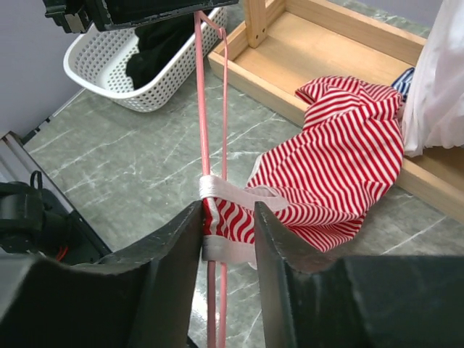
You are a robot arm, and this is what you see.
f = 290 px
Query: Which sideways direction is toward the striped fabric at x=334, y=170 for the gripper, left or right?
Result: Right
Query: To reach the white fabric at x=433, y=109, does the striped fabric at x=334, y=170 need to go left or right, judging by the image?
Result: Right
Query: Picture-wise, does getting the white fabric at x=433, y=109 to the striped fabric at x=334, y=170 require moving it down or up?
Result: Down
